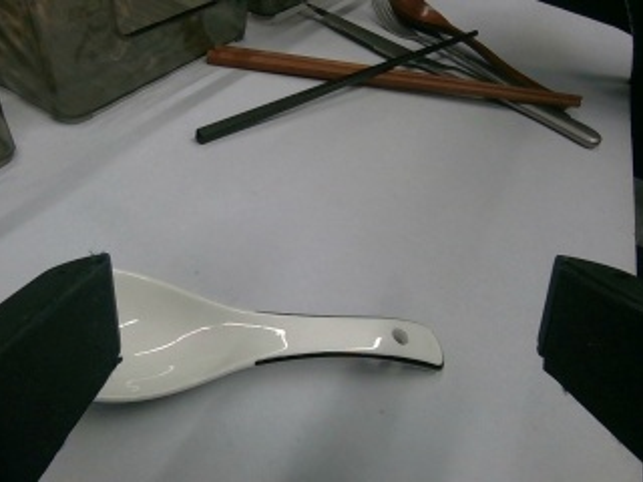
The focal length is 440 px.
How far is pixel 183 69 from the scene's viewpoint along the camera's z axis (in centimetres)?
24.6

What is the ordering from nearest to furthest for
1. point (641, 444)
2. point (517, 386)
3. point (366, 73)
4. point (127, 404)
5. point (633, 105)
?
1. point (641, 444)
2. point (127, 404)
3. point (517, 386)
4. point (366, 73)
5. point (633, 105)

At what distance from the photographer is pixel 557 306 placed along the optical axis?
0.080 meters

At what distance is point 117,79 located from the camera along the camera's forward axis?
8.06 inches

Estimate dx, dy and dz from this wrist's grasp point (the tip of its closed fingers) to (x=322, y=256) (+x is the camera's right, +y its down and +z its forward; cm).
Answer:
(-0.2, 0.0, 6.4)

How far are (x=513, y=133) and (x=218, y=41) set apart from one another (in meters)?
0.191

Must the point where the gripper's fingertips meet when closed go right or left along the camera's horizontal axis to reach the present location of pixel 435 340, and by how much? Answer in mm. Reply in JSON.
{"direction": "right", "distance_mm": 37}

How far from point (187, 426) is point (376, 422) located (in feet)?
0.189

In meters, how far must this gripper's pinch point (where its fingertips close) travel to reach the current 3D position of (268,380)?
0.049

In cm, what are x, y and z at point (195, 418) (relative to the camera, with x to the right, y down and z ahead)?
(-3.7, 5.2, 12.5)

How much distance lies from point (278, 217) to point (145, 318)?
0.075 m

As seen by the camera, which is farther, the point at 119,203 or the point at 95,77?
the point at 95,77

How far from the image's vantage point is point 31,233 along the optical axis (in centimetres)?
15.2

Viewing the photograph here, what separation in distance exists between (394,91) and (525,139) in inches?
3.35

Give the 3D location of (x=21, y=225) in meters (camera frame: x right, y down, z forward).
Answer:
(-0.112, -0.006, 0.154)

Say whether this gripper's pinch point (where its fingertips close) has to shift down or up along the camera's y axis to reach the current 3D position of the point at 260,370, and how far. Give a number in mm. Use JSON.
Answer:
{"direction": "down", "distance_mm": 35}

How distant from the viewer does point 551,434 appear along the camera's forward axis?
0.148 metres

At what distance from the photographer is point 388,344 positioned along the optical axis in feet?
0.464

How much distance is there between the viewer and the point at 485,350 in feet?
0.540

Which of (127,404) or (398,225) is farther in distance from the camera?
(398,225)

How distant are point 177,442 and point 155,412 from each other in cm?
1.1

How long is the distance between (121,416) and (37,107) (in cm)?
15.9

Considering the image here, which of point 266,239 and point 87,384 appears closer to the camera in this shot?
point 87,384

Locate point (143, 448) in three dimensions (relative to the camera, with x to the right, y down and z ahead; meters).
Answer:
(-0.049, 0.058, 0.116)

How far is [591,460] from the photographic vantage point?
0.477ft

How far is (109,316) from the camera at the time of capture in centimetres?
7.7

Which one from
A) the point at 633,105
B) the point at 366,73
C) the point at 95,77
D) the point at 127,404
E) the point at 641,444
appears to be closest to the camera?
the point at 641,444
